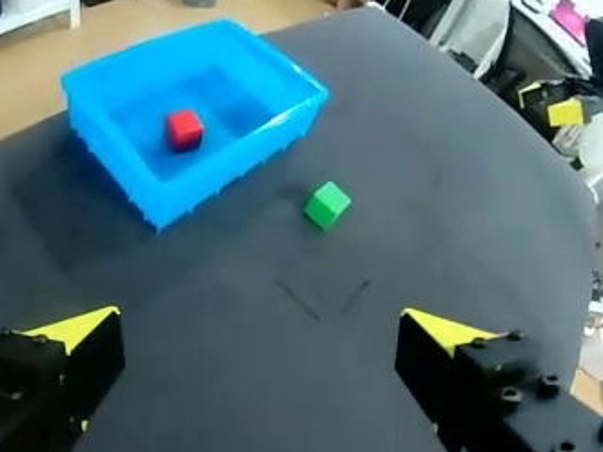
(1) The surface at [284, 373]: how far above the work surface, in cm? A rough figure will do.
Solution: The surface at [284, 373] is 0 cm above the work surface.
